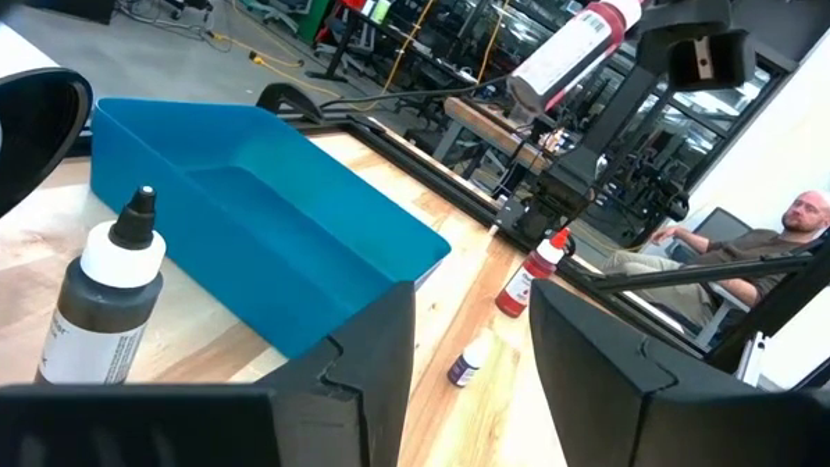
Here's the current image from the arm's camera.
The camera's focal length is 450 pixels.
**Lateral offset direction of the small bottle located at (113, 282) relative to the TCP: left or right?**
Should be left.

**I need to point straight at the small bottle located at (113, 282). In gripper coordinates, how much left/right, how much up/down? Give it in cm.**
It's 13.6 centimetres left and 2.5 centimetres down in the gripper's frame.

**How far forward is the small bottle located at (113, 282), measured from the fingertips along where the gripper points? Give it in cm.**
5.9 centimetres along the approach axis.

